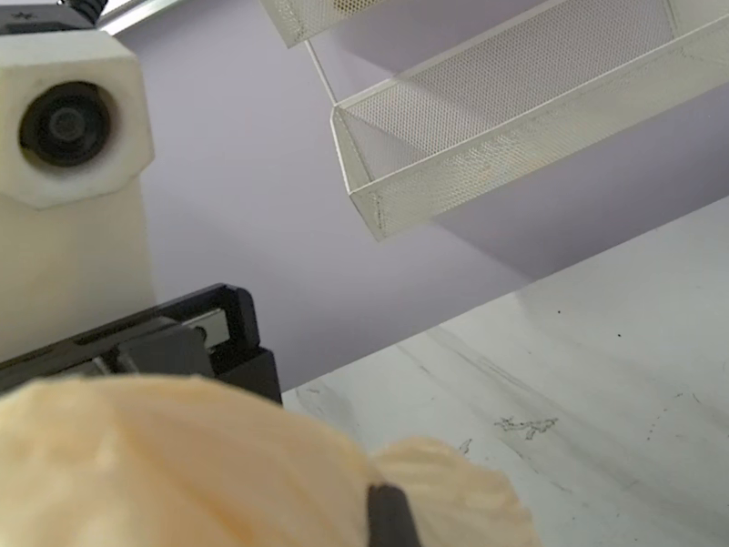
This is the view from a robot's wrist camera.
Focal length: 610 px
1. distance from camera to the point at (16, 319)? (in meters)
around 0.152 meters
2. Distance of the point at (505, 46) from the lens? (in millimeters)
around 551 millimeters
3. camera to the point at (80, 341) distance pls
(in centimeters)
around 15.9 centimeters
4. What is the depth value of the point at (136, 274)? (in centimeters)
around 16.4 centimeters
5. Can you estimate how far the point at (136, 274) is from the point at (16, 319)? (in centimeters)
around 2.9 centimeters
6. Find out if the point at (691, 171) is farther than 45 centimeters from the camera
yes
